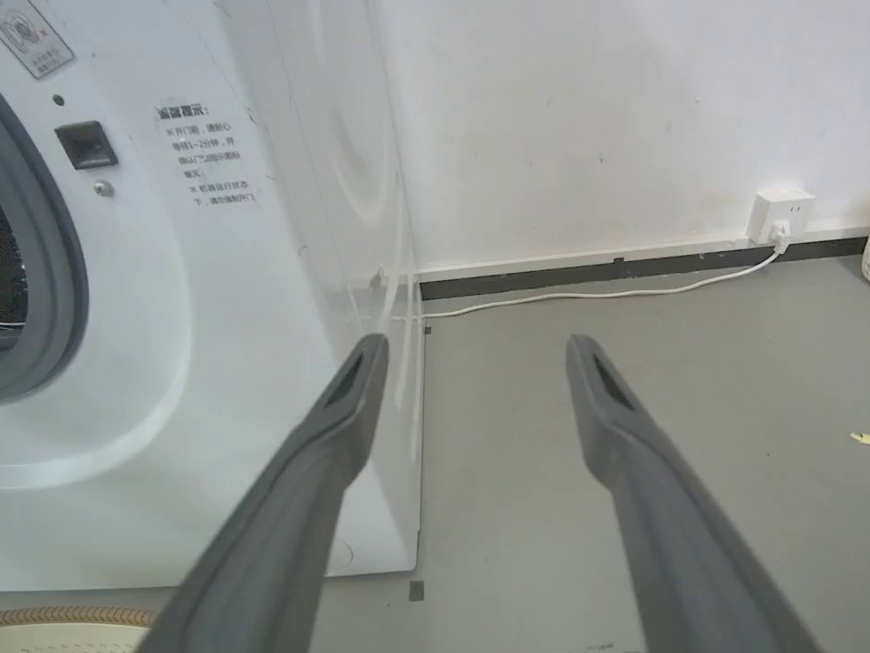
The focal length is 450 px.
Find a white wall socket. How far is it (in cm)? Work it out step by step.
Pixel: (784, 202)
Edges: (750, 216), (812, 216)
Span in pixels = 812 - 750 = 62 px
Actual span ≈ 11.1 cm
Distance from the camera = focal length · actual span / span in pixels = 450 · 11.1 / 62 = 80.6 cm
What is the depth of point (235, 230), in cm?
22.6
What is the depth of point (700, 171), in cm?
78.2
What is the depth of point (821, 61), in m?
0.683
